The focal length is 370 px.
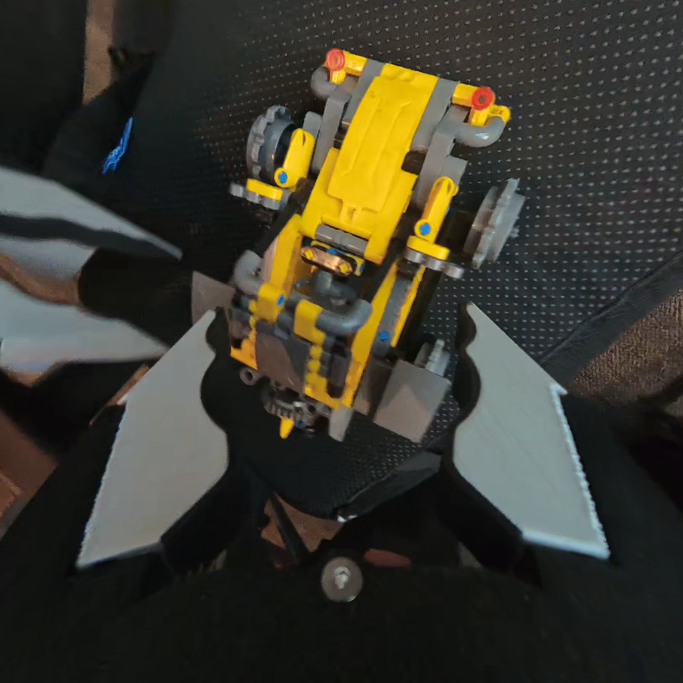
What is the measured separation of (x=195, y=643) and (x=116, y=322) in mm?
157

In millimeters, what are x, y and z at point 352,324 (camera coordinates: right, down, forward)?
(4, -6, 131)

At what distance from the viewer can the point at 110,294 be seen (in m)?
0.288

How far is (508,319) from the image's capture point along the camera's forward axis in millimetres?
189

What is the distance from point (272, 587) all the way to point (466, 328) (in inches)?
3.84

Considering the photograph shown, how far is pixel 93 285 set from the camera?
290mm

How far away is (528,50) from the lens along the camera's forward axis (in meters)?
0.151

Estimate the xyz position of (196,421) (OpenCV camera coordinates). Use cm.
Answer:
(-3.2, 1.8, 8.2)

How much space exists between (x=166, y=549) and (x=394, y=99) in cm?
16.4

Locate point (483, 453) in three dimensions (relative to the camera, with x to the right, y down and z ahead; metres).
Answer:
(0.029, 0.023, 0.075)

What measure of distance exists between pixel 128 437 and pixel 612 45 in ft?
0.696

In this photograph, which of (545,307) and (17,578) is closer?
(17,578)

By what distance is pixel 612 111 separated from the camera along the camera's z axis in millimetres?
149

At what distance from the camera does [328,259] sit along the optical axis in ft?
0.505

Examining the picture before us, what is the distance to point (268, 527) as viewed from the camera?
1.476 metres

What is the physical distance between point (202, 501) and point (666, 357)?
2.721ft

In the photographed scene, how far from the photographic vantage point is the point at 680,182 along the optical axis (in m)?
0.150

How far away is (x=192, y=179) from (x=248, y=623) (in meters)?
0.238

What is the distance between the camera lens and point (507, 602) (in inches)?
1.93
